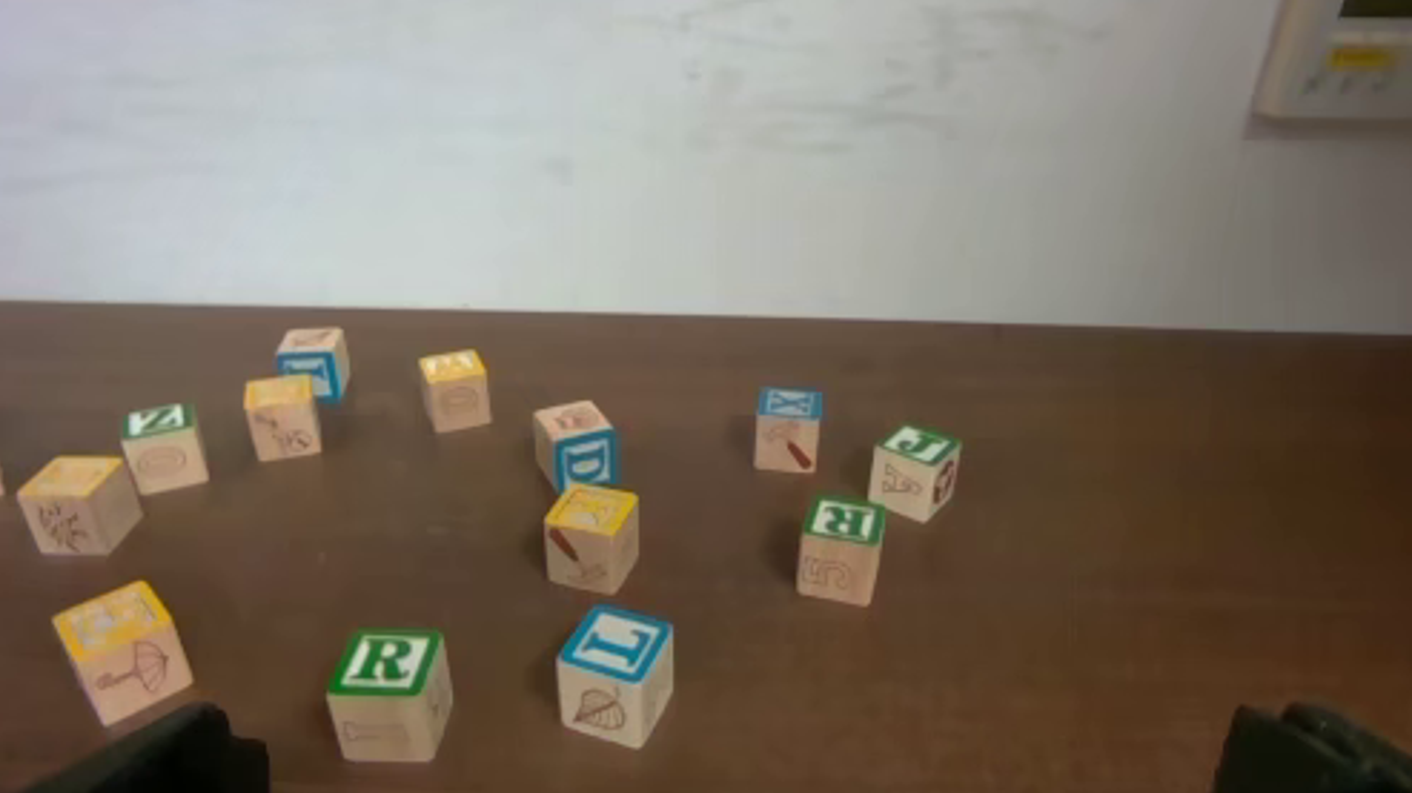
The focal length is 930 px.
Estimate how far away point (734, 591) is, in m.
0.393
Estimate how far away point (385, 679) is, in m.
0.296
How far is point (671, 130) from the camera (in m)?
0.584
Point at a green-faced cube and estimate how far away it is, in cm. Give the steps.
Position in the image: (393, 688)
Opposite edges: (389, 631), (389, 760)
Span in pixels = 760 - 631 = 129 px
Real span ≈ 4.2 cm
Depth = focal length × real span / span in pixels = 930 × 4.2 / 129 = 30.3 cm
